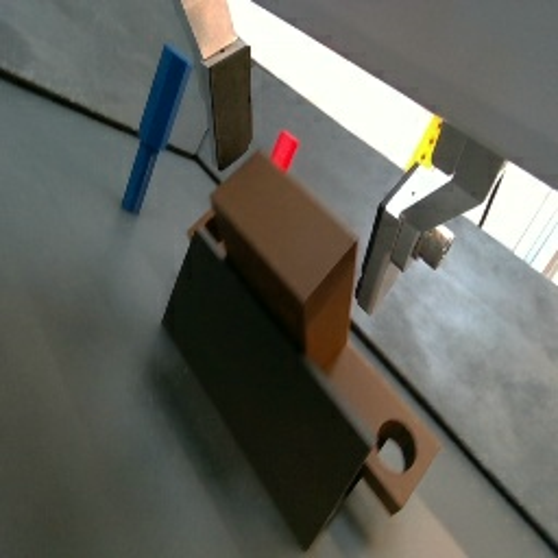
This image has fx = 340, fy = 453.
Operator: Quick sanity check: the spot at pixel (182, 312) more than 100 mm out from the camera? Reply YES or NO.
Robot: YES
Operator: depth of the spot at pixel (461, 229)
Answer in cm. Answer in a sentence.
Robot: The z-distance from the camera to the spot at pixel (461, 229) is 42.2 cm.
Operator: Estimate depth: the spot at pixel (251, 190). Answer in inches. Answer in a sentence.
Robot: In camera coordinates, the spot at pixel (251, 190) has a depth of 5.9 in.
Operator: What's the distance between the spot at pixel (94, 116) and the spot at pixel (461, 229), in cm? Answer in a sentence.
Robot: The segment joining the spot at pixel (94, 116) and the spot at pixel (461, 229) has a length of 45.1 cm.
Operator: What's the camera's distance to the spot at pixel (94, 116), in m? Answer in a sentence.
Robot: Seen from the camera, the spot at pixel (94, 116) lies at a depth of 0.392 m.
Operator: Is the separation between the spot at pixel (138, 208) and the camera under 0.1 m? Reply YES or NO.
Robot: NO
